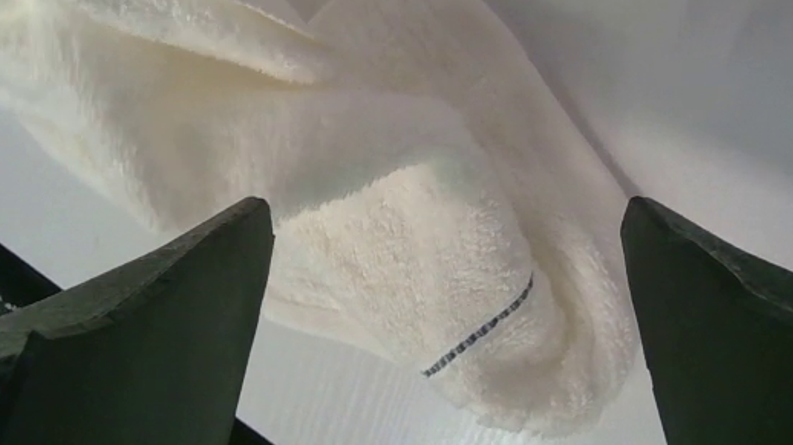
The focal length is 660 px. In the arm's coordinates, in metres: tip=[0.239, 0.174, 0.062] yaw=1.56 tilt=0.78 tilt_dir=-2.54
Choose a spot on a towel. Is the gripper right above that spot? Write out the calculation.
Towel: at (374, 115)
Spot straight below the gripper: (523, 158)
Gap right in the picture ≈ -0.042 m
Gap up in the picture ≈ 0.010 m
Picture right, in the arm's axes = (cos(yaw), sin(yaw)) = (cos(1.56), sin(1.56)) = (0.011, 1.000)
Picture up, in the arm's axes = (-sin(yaw), cos(yaw)) = (-1.000, 0.011)
Move = gap right × picture right + gap up × picture up = -0.042 × (0.011, 1.000) + 0.010 × (-1.000, 0.011) = (-0.010, -0.042) m
Goal = tip + move = (0.239, 0.174) + (-0.010, -0.042) = (0.229, 0.132) m
Distance to move = √((-0.010)² + (-0.042)²) = 0.043 m
Lined up (within 0.02 m)? 0.043 ≥ 0.02, so no
